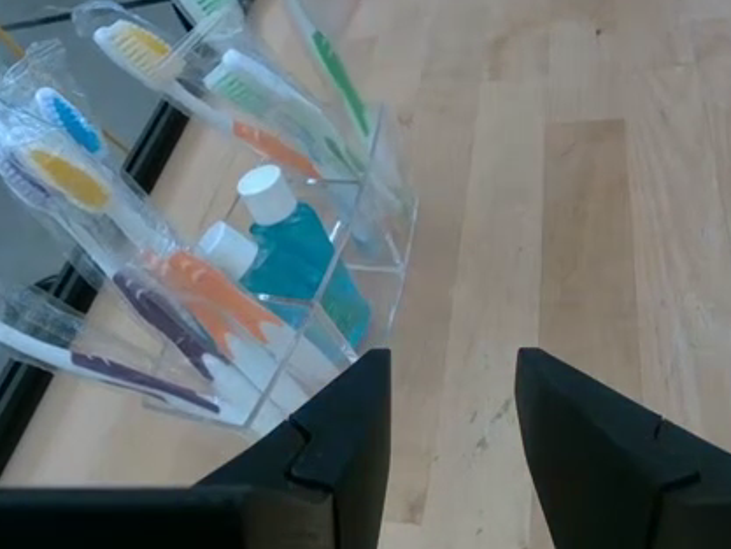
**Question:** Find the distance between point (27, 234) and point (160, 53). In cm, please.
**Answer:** 206.9 cm

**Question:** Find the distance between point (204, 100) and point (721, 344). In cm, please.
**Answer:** 25.4 cm

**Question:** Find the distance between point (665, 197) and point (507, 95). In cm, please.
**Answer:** 13.6 cm

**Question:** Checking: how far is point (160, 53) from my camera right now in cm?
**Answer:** 21.5 cm

